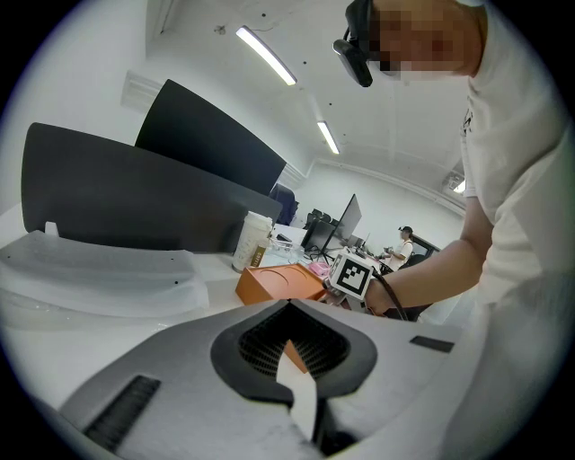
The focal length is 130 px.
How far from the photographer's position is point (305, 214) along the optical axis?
183.16 inches

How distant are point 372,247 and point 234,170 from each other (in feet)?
12.910

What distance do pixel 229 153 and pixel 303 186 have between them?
4.595 metres

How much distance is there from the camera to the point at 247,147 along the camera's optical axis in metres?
0.497

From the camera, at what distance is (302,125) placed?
3.459 metres

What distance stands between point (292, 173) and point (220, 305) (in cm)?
471.6

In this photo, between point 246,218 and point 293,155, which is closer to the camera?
point 246,218

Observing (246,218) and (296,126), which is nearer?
(246,218)

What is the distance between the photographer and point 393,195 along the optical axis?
320.3 cm

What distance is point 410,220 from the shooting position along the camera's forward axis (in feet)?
9.618

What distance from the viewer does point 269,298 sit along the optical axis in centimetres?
26.8

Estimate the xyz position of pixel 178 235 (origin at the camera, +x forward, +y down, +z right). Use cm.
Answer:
(32.8, 1.7, -31.5)

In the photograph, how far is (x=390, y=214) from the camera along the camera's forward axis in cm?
323.3

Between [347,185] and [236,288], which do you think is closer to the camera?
[236,288]

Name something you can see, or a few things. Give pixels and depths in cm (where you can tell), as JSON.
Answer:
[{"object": "clear plastic sheet", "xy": [99, 270]}, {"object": "orange box", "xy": [278, 284], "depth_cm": 33.5}, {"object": "paper cup", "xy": [252, 238], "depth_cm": 38.7}]

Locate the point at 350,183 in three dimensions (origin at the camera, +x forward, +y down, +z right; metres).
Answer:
(3.903, -1.451, 1.956)

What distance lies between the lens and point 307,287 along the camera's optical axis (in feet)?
1.248

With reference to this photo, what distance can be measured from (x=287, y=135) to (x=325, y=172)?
1754 mm
